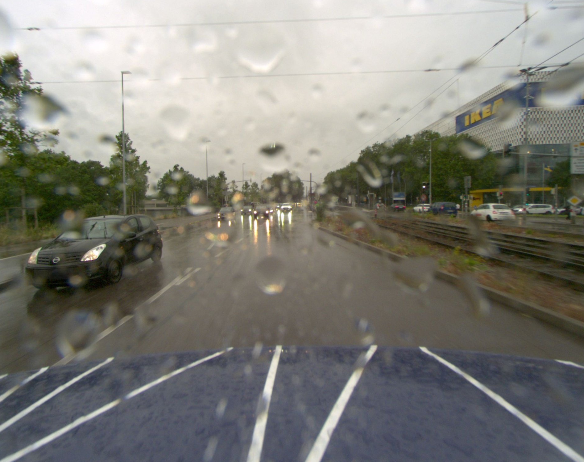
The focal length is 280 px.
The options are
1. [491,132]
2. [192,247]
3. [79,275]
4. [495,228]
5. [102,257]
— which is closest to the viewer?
[79,275]

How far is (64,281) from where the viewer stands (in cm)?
517

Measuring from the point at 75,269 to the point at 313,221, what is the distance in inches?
720

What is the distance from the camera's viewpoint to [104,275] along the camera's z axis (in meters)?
5.58

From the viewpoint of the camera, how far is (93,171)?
5469 centimetres

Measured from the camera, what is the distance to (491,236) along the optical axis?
1542 centimetres

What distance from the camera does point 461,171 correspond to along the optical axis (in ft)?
192

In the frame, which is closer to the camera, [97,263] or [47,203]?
[97,263]

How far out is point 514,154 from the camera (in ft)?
72.4

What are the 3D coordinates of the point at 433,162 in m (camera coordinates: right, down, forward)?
(30.98, -15.28, 62.50)

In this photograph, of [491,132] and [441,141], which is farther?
[491,132]

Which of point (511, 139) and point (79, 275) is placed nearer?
point (79, 275)

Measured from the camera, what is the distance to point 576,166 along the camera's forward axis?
2144 centimetres

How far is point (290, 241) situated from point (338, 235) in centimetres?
227

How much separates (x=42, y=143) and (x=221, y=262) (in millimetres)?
12238

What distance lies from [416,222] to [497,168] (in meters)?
53.1

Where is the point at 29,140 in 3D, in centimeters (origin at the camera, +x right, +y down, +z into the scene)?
(-1234, -421, 1223)

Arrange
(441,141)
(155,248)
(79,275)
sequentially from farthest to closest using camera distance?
1. (441,141)
2. (155,248)
3. (79,275)

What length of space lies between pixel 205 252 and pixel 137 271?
331cm

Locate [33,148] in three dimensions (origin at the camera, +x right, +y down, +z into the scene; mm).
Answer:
(-12721, -4051, 12875)

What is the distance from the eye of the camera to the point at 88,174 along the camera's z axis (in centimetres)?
5015

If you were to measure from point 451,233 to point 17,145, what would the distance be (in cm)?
2283

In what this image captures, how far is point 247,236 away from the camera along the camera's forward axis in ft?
48.4
